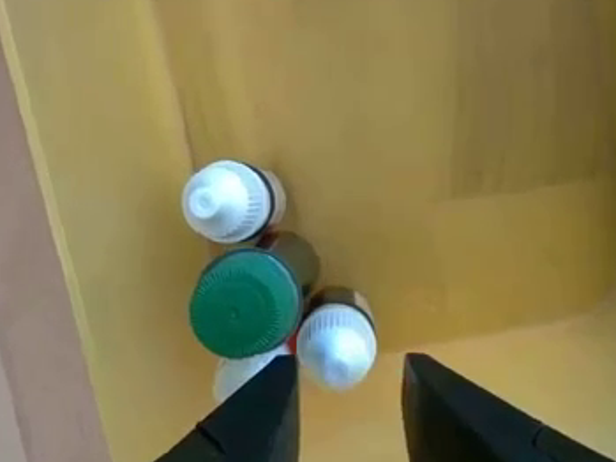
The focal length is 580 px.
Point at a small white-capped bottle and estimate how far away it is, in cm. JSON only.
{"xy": [336, 342], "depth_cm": 11.7}
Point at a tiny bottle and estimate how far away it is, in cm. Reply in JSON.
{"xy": [258, 281], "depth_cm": 9.6}
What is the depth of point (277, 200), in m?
0.142
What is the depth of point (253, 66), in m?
0.152
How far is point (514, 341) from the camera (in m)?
0.154
